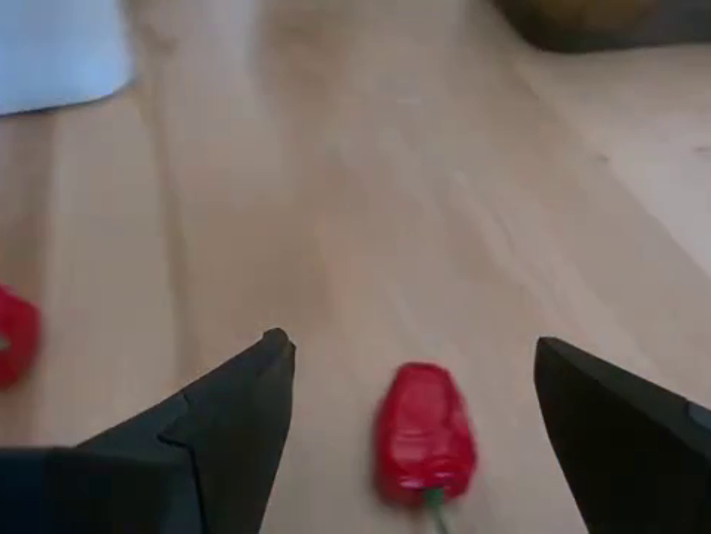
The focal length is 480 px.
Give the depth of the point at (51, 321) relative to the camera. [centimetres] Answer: approx. 16.3 centimetres
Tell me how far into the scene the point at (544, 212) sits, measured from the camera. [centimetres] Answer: approx. 19.9 centimetres
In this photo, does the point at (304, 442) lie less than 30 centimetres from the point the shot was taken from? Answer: yes
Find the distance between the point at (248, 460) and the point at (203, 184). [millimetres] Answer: approx. 152 millimetres
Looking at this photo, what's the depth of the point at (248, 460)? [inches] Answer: approx. 3.0 inches
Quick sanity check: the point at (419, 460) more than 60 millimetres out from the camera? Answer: yes
